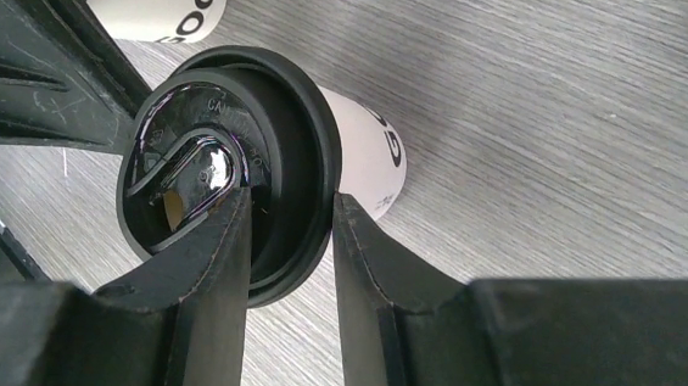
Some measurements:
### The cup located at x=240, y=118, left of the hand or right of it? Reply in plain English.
The cup located at x=240, y=118 lies to the gripper's left.

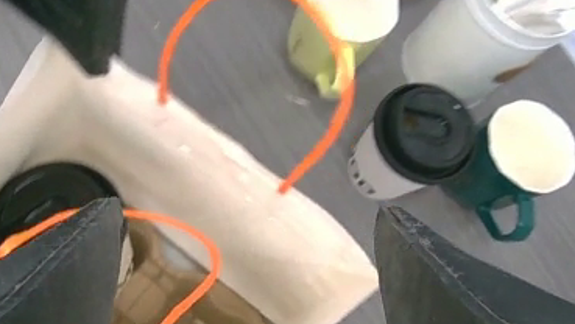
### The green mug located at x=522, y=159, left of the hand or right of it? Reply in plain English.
The green mug located at x=522, y=159 lies to the gripper's right.

